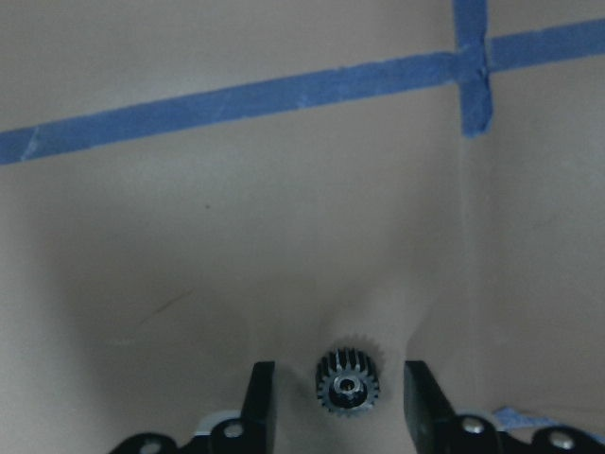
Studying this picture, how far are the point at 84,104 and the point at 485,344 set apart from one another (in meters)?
0.156

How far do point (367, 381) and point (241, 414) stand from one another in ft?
0.164

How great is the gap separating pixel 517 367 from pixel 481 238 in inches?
2.03

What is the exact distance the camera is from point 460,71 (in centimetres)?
13.2

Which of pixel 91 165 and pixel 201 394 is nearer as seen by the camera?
pixel 91 165

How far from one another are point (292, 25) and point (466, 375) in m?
0.133

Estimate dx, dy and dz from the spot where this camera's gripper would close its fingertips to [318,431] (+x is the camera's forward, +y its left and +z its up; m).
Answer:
(0.006, 0.007, -0.019)

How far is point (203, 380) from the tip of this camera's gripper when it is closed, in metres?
0.050

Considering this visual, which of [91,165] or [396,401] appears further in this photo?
[396,401]

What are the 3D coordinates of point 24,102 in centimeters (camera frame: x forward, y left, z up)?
(13.6, 8.8, 3.9)

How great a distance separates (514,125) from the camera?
13.6 centimetres

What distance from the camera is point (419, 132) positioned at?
5.39 inches

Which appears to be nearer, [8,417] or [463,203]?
[463,203]

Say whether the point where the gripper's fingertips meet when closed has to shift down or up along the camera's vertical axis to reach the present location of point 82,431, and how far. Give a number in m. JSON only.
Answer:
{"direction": "down", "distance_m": 0.021}

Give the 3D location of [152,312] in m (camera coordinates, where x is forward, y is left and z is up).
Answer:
(0.154, 0.054, -0.029)

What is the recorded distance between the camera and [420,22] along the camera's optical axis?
0.129 meters

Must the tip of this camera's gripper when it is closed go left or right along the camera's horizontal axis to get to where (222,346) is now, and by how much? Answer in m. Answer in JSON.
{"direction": "left", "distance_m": 0.042}

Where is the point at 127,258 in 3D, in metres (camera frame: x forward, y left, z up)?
(0.149, 0.061, -0.010)

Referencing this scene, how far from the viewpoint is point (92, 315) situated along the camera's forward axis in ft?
0.509

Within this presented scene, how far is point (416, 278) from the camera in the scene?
5.88 inches

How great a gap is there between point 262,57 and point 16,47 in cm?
7.5

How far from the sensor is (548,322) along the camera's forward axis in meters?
0.153

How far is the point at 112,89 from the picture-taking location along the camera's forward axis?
0.135 m

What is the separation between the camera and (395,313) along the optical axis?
153 mm

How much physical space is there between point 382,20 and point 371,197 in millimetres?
53
